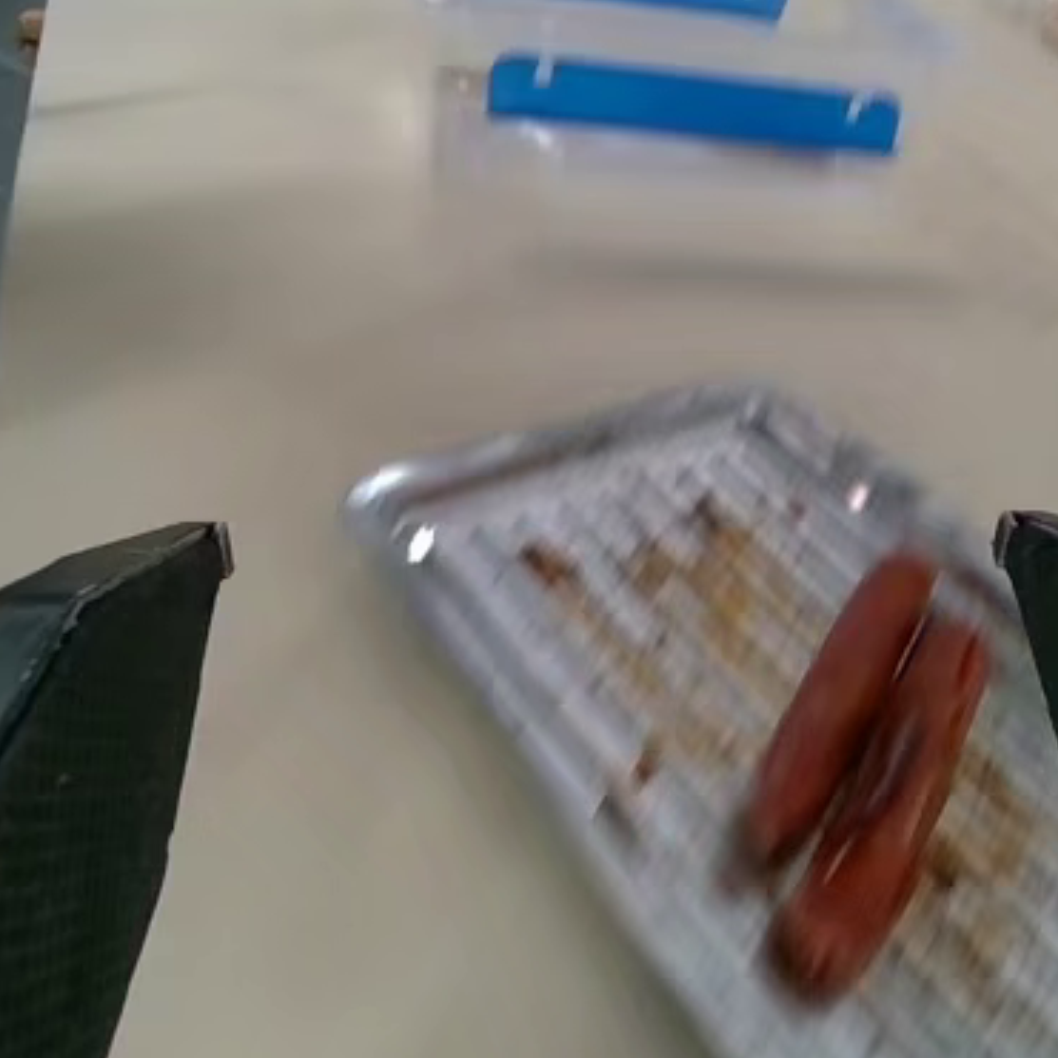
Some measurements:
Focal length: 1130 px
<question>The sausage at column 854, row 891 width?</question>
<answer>Approx. 0.6 in.</answer>
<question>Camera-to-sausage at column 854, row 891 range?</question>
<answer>Approx. 7.6 in.</answer>
